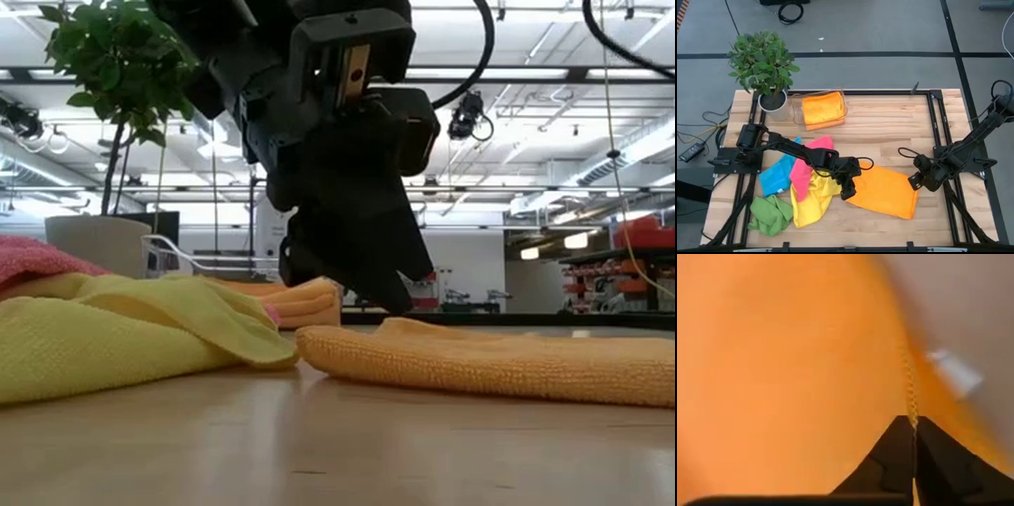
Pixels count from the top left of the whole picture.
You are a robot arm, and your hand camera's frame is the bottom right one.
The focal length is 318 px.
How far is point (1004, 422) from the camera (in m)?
0.119
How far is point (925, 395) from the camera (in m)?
0.129
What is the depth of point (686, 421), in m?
0.193
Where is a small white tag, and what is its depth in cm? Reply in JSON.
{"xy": [952, 372], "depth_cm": 12.3}
